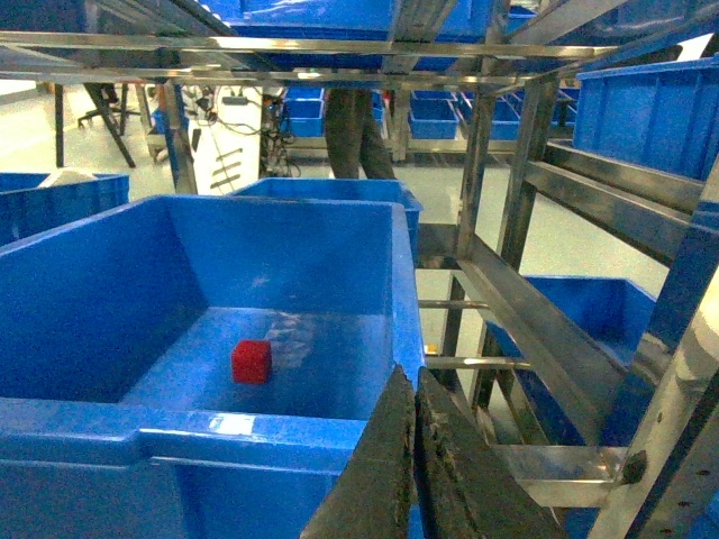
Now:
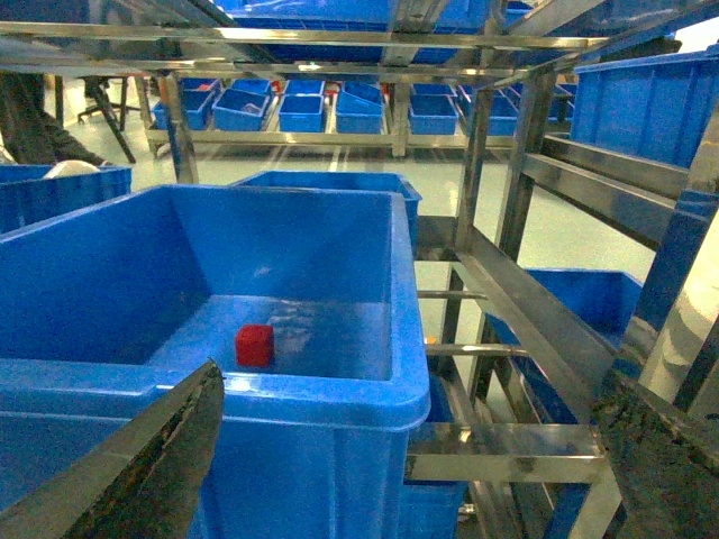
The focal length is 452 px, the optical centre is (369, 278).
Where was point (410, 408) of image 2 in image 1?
hidden
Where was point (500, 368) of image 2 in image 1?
[502, 377]
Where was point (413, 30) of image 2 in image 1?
[414, 40]
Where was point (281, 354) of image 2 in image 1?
[278, 370]
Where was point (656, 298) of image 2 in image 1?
[670, 316]
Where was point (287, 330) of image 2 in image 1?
[285, 345]
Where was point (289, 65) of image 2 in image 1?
[288, 73]
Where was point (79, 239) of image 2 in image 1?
[70, 254]
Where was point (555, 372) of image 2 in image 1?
[559, 387]
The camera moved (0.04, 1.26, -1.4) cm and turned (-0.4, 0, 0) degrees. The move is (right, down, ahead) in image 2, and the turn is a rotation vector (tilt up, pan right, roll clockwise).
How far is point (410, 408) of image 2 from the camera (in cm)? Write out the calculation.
Same point in image 1: hidden, so can't triangulate
Depth by eye ≈ 19.1 cm
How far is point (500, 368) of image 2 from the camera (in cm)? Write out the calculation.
Same point in image 1: (502, 377)
Lens distortion: small
With the camera's turn undone = (502, 377) rotated by (0.4, 0, 0) degrees = (502, 374)
Shift in y = 374 - 368 = 6 px, too small to triangulate
Depth by eye ≈ 121.3 cm
